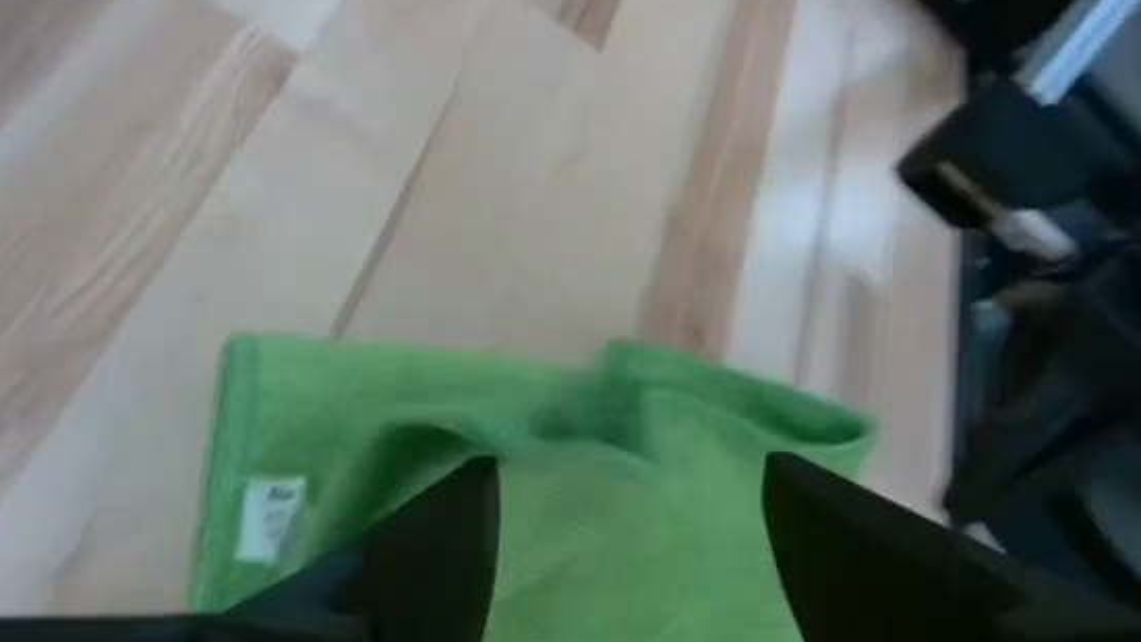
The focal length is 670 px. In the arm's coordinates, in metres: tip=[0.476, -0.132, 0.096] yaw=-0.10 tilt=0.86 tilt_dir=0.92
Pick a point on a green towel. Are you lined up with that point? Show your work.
Green towel: at (640, 626)
Spot straight below the gripper: (427, 536)
Offset right in the picture ~ 0.067 m
Offset up in the picture ~ -0.023 m
Picture right, in the arm's axes = (cos(yaw), sin(yaw)) = (cos(-0.10), sin(-0.10)) = (0.995, -0.100)
Picture up, in the arm's axes = (-sin(yaw), cos(yaw)) = (0.100, 0.995)
Move = offset right * picture right + offset up * picture up = 0.067 * (0.995, -0.100) + (-0.023) * (0.100, 0.995) = (0.064, -0.030) m
Target = tip + move = (0.476, -0.132) + (0.064, -0.030) = (0.540, -0.162) m
Length of the move = sqrt(0.064**2 + (-0.030)**2) = 0.071 m
Lined up (within 0.02 m)? 0.071 >= 0.02, so no
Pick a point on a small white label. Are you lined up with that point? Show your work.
Small white label: at (274, 495)
Spot straight below the gripper: (427, 536)
Offset right in the picture ~ -0.042 m
Offset up in the picture ~ 0.007 m
Picture right, in the arm's axes = (cos(yaw), sin(yaw)) = (cos(-0.10), sin(-0.10)) = (0.995, -0.100)
Picture up, in the arm's axes = (-sin(yaw), cos(yaw)) = (0.100, 0.995)
Move = offset right * picture right + offset up * picture up = -0.042 * (0.995, -0.100) + 0.007 * (0.100, 0.995) = (-0.041, 0.011) m
Target = tip + move = (0.476, -0.132) + (-0.041, 0.011) = (0.435, -0.121) m
Length of the move = sqrt((-0.041)**2 + 0.011**2) = 0.042 m
Lined up (within 0.02 m)? 0.042 >= 0.02, so no
